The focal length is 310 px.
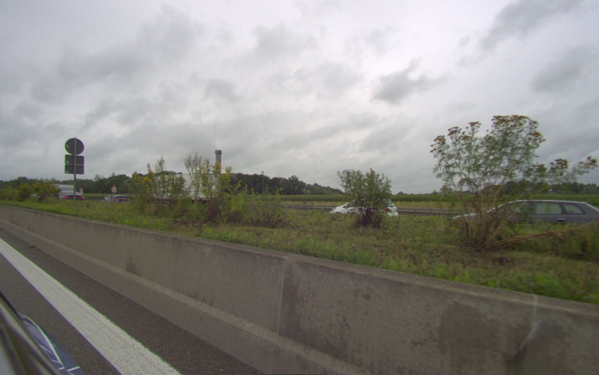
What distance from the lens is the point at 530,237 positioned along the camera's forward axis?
122 inches

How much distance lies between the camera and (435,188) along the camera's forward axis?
412cm

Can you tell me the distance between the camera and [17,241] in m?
9.65

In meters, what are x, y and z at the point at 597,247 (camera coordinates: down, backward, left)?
(0.51, -2.70, -2.63)

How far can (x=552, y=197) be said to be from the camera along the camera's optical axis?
9.89 feet

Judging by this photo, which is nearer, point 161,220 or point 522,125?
point 522,125

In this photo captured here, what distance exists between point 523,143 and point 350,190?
2330mm

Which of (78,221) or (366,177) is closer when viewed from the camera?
(366,177)

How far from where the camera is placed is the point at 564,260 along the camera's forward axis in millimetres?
2399

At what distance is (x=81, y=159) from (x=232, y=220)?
40.3 ft

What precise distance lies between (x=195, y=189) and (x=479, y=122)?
5550 mm

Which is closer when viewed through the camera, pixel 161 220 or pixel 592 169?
pixel 592 169

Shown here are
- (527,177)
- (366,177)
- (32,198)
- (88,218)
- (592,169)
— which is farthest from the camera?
(32,198)

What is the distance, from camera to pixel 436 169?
3.64 meters

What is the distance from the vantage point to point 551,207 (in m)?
3.06

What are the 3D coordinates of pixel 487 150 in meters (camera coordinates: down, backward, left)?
(-0.40, -3.53, -2.18)

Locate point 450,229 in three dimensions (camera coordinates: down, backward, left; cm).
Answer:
(55, -409, -204)

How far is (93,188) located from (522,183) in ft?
303

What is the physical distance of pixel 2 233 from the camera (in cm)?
1180

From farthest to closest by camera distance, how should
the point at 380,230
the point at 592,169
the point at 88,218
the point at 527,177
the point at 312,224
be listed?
the point at 88,218 → the point at 312,224 → the point at 380,230 → the point at 527,177 → the point at 592,169

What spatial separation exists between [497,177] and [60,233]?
855cm

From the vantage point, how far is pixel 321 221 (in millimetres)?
5300

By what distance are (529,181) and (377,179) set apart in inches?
72.1
